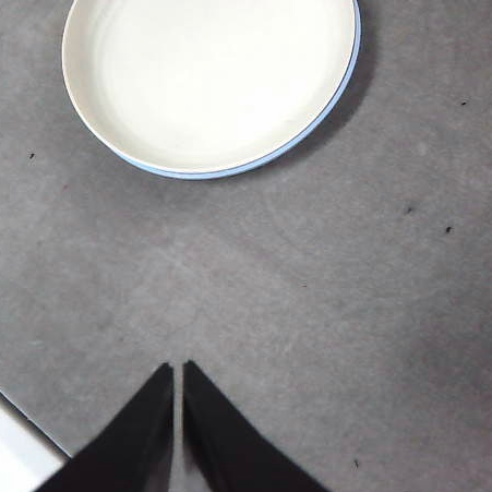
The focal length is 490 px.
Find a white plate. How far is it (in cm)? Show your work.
Pixel: (204, 80)
Edge pixels: (67, 90), (344, 90)
Size in the image = 344 - 67 = 277 px
Physical size: about 19.0 cm
Distance from the camera = focal length * physical size / size in the image = 490 * 19.0 / 277 = 33.6 cm
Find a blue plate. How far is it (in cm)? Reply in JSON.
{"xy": [331, 106], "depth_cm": 31.0}
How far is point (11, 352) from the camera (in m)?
0.354
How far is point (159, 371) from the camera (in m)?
0.115
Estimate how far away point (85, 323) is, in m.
0.345
